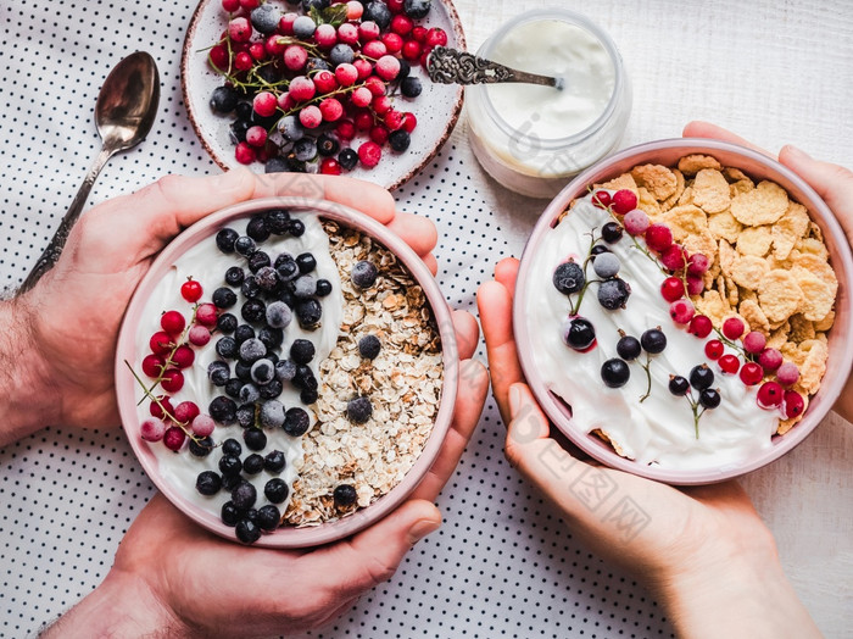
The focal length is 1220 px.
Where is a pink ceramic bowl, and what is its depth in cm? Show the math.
Position in the image: (135, 356)
Edge pixels: (172, 242), (406, 498)
Span in the image = √((406 − 172)² + (498 − 242)²) = 347 px
True span ≈ 15.3 cm
Distance from the camera = focal length × true span ÷ span in the image = 1220 × 15.3 ÷ 347 = 53.8 cm
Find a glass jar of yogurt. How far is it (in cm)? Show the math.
Position in the image: (548, 114)
Edge pixels: (514, 189), (583, 16)
Span in the image = √((583 − 514)² + (189 − 16)²) = 186 px
True span ≈ 8.7 cm
Distance from the camera = focal length × true span ÷ span in the image = 1220 × 8.7 ÷ 186 = 57.1 cm
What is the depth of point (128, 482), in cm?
60.6
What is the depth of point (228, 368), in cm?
54.3
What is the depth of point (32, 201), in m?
0.615
